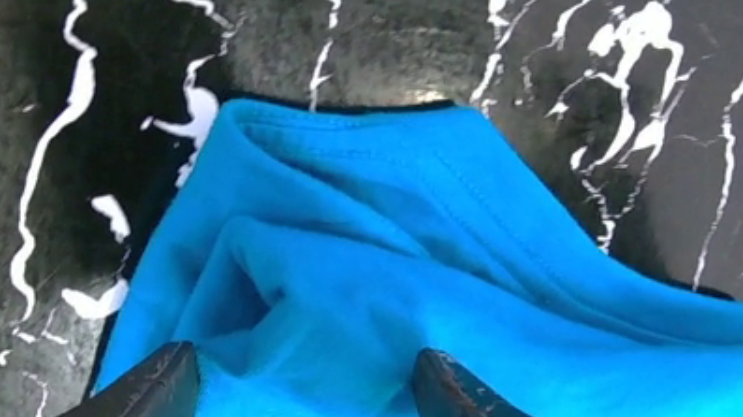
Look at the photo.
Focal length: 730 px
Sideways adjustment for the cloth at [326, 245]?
0.4 centimetres to the right.
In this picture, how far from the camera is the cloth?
16.7 centimetres.
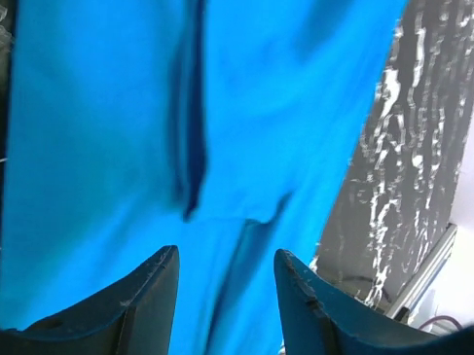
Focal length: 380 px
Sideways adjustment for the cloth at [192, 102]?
1.6 centimetres to the left.
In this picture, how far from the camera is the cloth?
17.1 centimetres.
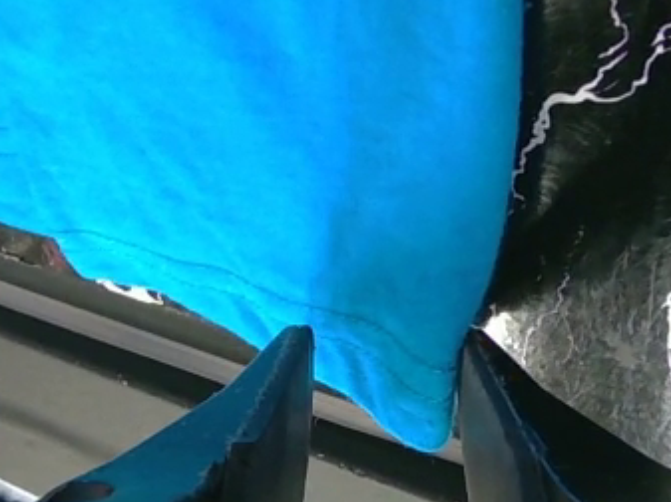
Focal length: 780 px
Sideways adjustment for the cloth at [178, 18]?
3.5 centimetres to the left.
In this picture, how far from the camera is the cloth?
13.2 centimetres.
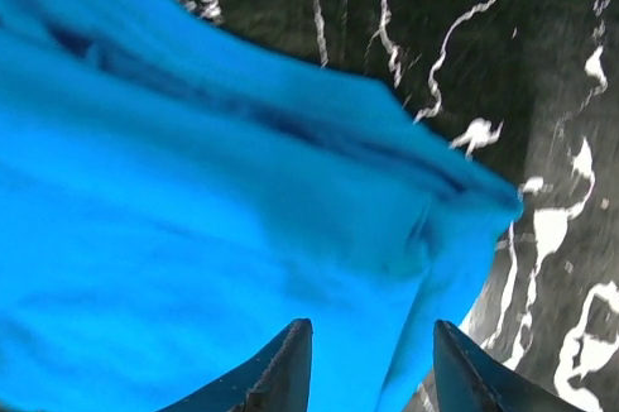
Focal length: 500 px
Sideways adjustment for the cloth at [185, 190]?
6.8 centimetres to the left.
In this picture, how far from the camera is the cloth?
18.1 centimetres.
